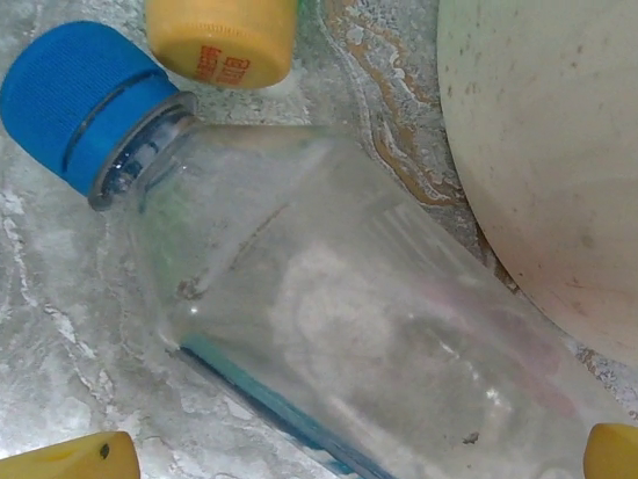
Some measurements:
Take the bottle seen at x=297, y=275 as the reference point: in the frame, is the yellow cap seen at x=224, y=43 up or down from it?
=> Up
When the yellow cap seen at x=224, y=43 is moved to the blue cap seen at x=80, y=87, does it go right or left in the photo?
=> Left
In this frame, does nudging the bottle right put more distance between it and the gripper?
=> No
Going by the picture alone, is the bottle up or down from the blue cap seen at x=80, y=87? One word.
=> Down
